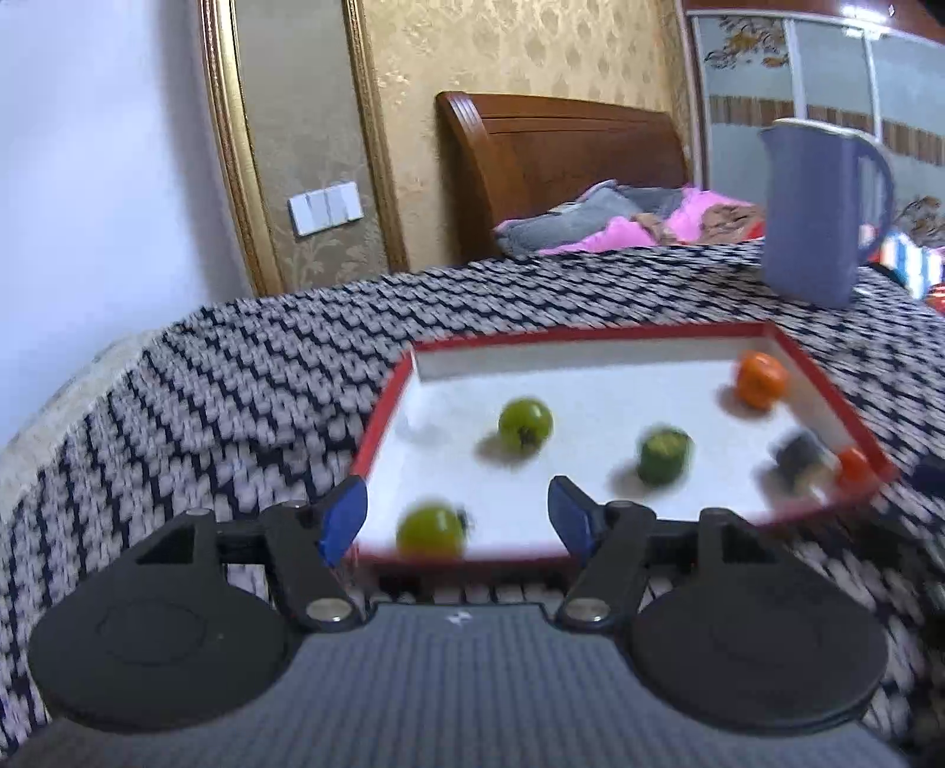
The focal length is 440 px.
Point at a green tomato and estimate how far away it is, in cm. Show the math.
Position in the image: (526, 422)
Opposite edges: (523, 452), (527, 397)
Apparent span = √((527 − 523)² + (452 − 397)²) = 55 px
True span ≈ 3.4 cm
Depth = focal length × true span ÷ apparent span = 440 × 3.4 ÷ 55 = 27.2 cm
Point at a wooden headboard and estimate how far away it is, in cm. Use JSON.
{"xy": [520, 156], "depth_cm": 122.3}
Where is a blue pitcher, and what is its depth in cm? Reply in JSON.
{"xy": [812, 257], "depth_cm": 39.4}
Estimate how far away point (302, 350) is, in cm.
46.5
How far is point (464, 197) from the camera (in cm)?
118.1
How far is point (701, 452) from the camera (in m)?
0.247
